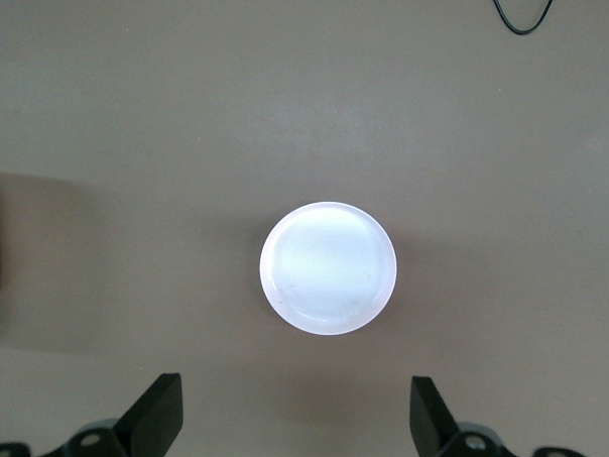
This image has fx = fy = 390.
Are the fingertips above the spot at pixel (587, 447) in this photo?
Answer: Yes
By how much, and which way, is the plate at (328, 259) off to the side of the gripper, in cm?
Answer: Right: 1.8 cm
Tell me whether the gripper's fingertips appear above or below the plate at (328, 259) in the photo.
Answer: Below
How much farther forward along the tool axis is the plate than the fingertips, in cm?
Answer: 37.8 cm
